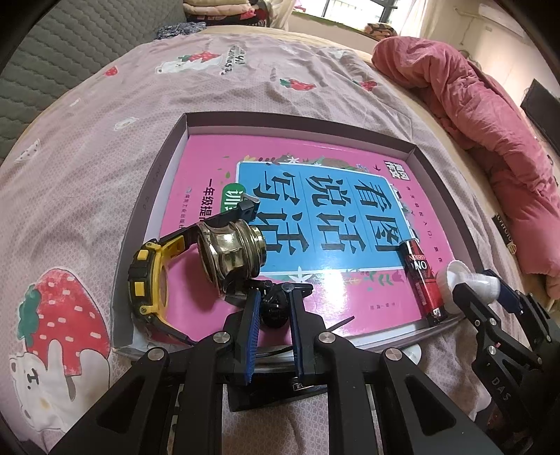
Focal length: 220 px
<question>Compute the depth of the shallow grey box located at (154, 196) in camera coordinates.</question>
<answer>From the viewpoint of this photo, the shallow grey box located at (154, 196) is 14.5 cm away.</answer>
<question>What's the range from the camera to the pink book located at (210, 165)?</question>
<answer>Measured from the camera, the pink book located at (210, 165) is 18.9 cm away.</answer>
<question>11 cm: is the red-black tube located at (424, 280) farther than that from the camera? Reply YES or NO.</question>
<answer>YES</answer>
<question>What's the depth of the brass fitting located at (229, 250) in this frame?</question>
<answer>Measured from the camera, the brass fitting located at (229, 250) is 10.9 cm away.</answer>
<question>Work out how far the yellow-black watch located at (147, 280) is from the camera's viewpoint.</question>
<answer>Along the camera's viewing axis, the yellow-black watch located at (147, 280) is 8.8 cm out.</answer>
